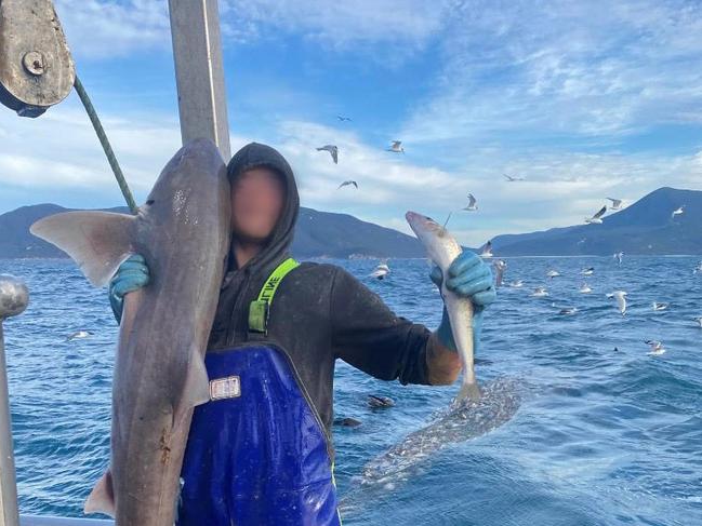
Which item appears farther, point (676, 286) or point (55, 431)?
point (676, 286)

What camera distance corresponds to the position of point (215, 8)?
3786 mm

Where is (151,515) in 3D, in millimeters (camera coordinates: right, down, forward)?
(-849, 1080, 2794)

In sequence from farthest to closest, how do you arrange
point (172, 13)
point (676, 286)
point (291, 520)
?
point (676, 286)
point (172, 13)
point (291, 520)

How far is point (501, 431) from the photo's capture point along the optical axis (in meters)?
11.4

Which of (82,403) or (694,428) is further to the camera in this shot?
(82,403)

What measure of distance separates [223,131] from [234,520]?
2.17 m

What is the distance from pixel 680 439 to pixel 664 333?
1501cm

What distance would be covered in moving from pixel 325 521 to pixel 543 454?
8057mm

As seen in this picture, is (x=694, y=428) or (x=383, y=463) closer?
(x=383, y=463)

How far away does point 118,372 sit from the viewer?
9.39 feet

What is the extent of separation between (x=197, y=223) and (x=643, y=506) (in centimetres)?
744

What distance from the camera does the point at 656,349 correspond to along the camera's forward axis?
61.6 ft

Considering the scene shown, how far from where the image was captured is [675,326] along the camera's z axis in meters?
26.7

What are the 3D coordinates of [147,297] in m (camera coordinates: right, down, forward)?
(-0.91, 0.15, 2.92)

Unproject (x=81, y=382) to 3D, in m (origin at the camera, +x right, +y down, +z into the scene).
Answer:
(-6.65, 2.96, 16.17)

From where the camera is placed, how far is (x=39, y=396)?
14.6 m

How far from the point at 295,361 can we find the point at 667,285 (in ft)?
194

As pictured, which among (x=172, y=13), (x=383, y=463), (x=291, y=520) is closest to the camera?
(x=291, y=520)

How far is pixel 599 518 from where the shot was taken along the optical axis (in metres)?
7.63

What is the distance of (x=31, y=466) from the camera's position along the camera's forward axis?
1031 centimetres

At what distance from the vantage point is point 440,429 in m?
11.8

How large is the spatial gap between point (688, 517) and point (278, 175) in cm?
725
